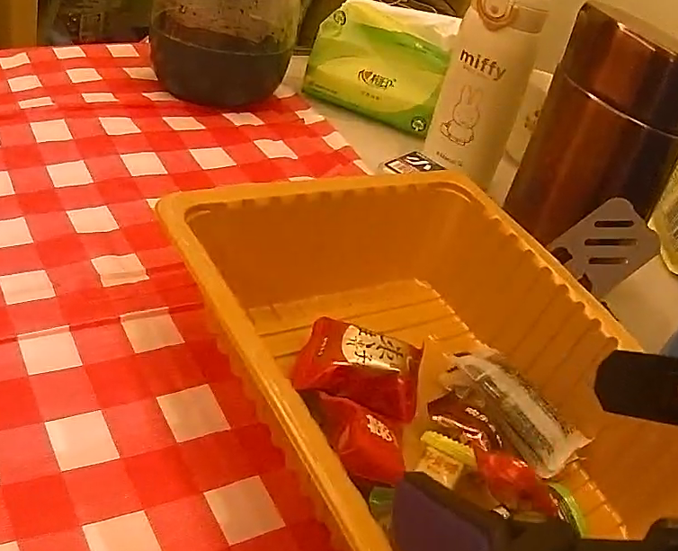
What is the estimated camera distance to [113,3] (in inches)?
50.59

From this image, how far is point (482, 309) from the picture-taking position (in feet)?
1.34

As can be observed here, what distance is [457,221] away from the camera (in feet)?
1.39

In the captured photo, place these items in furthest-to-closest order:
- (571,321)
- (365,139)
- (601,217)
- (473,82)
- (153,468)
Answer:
(365,139)
(473,82)
(601,217)
(571,321)
(153,468)

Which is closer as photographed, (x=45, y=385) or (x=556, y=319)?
(x=45, y=385)

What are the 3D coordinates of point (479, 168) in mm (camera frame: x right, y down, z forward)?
(120, -89, 551)

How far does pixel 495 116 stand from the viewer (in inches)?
20.61

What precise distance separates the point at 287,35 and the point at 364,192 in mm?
232

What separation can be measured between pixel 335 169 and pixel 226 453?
0.914ft

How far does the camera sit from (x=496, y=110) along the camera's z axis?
520mm

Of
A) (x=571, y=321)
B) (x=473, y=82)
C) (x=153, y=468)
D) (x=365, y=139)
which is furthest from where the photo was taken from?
(x=365, y=139)

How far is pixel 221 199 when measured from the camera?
1.093 ft

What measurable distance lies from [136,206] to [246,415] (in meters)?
0.18

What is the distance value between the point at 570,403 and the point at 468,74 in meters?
0.28

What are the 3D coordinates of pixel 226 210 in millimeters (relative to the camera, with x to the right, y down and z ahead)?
(-56, -33, 335)

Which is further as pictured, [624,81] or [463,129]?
[463,129]

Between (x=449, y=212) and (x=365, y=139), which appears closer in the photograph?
(x=449, y=212)

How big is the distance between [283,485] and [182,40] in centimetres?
38.1

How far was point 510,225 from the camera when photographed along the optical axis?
1.318ft

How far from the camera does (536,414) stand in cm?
33.7

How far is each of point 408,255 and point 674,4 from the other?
2.784 feet

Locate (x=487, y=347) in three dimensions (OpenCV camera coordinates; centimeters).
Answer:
(9.2, 4.2, 40.2)

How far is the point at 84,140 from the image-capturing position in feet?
1.52
